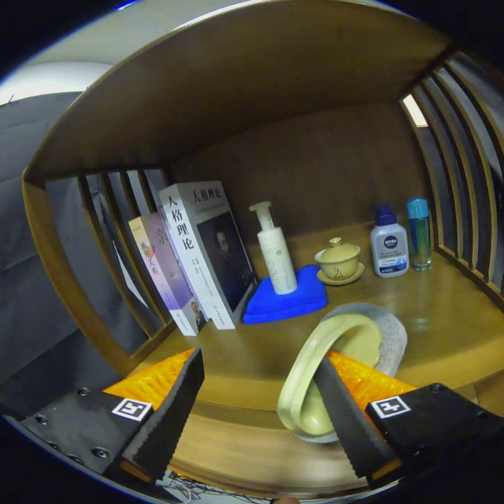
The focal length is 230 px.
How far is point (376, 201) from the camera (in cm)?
39.5
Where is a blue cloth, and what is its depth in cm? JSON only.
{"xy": [269, 306], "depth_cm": 35.1}
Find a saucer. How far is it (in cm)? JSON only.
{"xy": [359, 270], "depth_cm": 38.5}
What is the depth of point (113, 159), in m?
0.290
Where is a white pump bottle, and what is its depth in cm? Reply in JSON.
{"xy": [272, 242], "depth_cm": 37.2}
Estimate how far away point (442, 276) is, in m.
0.290
